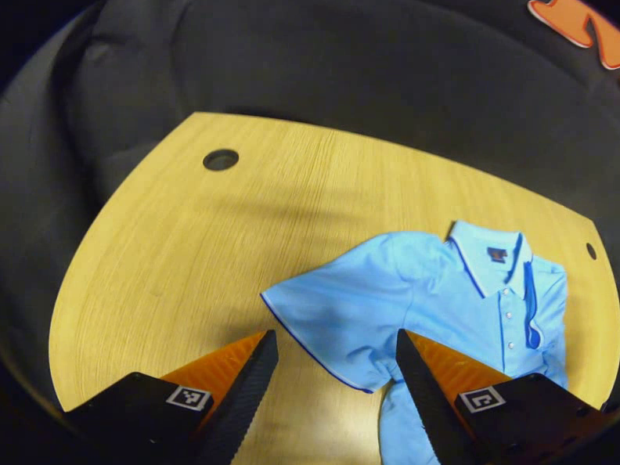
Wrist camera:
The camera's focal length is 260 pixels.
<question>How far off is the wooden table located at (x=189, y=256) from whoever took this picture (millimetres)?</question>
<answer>268 mm, roughly.</answer>
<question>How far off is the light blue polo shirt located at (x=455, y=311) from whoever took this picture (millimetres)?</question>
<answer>243 mm, roughly.</answer>
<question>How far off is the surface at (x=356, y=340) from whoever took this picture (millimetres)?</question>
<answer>229 mm, roughly.</answer>
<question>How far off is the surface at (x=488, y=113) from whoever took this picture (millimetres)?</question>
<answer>294 mm, roughly.</answer>
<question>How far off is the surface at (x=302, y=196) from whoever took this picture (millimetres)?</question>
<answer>336 mm, roughly.</answer>
